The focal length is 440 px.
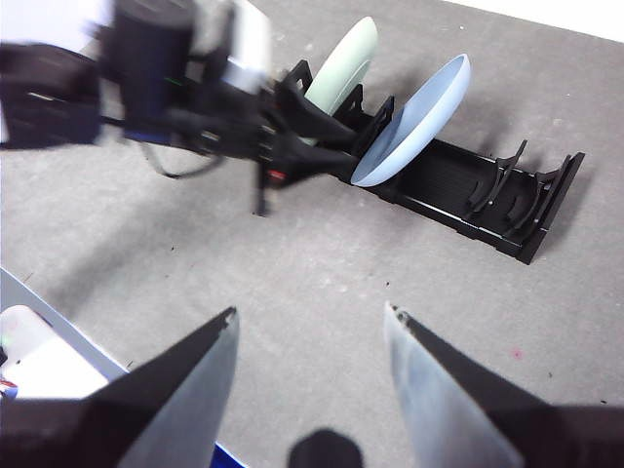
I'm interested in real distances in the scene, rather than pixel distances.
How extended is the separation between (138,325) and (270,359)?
7.10 inches

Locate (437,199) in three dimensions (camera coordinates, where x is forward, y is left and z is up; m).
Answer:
(0.582, -0.156, 0.044)

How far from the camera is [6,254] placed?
2.119 ft

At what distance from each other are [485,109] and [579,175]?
16.1cm

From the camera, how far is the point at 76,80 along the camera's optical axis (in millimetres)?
307

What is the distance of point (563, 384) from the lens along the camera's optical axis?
17.99 inches

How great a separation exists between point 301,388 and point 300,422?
0.115ft

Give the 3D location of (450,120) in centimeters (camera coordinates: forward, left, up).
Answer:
(65.2, -19.4, 16.6)

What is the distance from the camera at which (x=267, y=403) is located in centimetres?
49.2

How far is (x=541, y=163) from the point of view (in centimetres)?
59.2

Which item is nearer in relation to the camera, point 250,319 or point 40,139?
point 40,139

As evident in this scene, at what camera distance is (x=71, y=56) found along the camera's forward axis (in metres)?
0.314

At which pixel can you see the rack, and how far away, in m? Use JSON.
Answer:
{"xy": [469, 201], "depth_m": 0.567}

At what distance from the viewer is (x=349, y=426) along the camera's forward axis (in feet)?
1.534

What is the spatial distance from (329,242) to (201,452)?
48.3 cm

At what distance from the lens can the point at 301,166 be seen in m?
0.409

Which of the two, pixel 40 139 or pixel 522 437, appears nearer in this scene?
pixel 522 437

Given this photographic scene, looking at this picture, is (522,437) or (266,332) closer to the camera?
(522,437)
